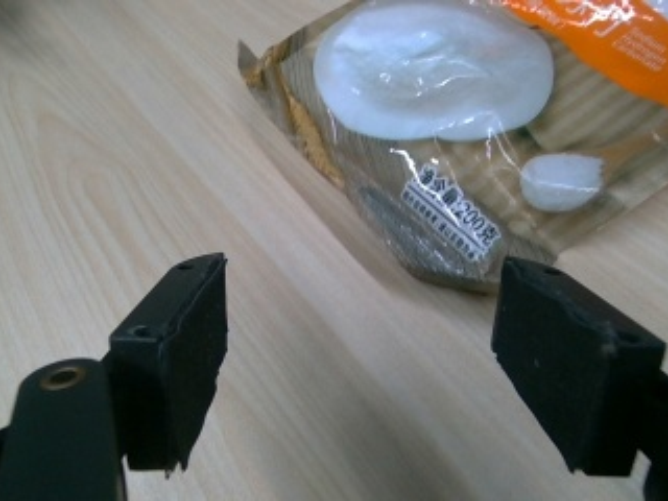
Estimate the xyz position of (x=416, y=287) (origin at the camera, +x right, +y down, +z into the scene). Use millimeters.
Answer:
(27, 12, 149)

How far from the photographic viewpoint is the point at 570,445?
0.248 ft

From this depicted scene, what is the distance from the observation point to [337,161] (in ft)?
0.527

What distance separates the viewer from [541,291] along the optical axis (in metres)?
0.085

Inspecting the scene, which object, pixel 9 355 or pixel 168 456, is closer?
pixel 168 456

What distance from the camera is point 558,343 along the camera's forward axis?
7.9 centimetres

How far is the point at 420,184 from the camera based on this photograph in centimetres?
14.4

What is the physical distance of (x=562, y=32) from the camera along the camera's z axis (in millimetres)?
180

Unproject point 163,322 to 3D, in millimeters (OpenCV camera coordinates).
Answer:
(-27, 11, 71)

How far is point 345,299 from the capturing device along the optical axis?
0.150m

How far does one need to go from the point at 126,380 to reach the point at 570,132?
154 millimetres

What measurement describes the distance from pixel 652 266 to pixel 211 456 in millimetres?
148

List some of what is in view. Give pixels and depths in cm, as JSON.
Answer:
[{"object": "packet", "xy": [483, 126], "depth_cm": 15.4}]

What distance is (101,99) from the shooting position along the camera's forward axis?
209mm

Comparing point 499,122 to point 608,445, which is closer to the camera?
point 608,445

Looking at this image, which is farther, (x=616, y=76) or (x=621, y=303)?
(x=616, y=76)

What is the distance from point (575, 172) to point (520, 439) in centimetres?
8.4
